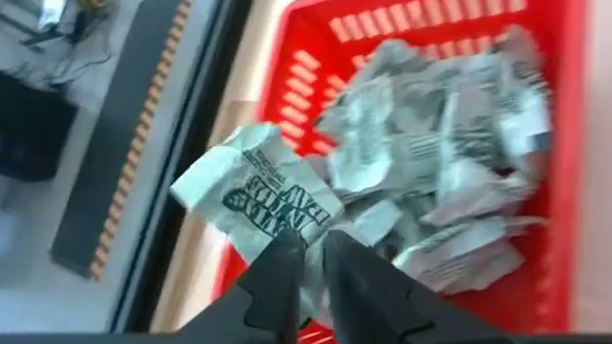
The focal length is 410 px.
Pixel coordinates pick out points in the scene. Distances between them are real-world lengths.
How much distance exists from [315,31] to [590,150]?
0.391 feet

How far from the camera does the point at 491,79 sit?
0.555ft

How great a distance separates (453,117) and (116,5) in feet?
8.841

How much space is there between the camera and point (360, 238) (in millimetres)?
157

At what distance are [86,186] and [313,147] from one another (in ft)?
6.719

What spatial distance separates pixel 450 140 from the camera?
15.1 centimetres

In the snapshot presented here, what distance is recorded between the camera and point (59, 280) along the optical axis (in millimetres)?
1816

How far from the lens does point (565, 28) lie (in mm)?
121

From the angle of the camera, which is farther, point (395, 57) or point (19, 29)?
point (19, 29)

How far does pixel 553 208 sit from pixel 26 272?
2.485 m

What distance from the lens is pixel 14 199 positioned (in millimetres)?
2354

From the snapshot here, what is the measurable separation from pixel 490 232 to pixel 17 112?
8.026 ft

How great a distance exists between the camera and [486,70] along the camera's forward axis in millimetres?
170

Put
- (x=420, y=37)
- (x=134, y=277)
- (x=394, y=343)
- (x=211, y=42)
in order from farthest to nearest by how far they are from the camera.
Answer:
1. (x=211, y=42)
2. (x=134, y=277)
3. (x=420, y=37)
4. (x=394, y=343)

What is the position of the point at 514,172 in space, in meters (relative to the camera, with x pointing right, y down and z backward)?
(0.071, 0.000, -0.146)

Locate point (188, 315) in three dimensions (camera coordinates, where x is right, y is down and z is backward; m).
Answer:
(-0.069, 0.084, -0.237)

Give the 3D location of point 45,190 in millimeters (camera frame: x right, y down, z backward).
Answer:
(-1440, 102, -2168)

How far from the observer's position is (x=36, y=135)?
207.7 cm

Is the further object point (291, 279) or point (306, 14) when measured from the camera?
point (306, 14)

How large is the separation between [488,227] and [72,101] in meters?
2.631

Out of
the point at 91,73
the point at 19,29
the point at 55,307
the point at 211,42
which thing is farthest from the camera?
the point at 19,29

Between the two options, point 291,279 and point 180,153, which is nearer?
point 291,279

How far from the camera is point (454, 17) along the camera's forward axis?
0.166m
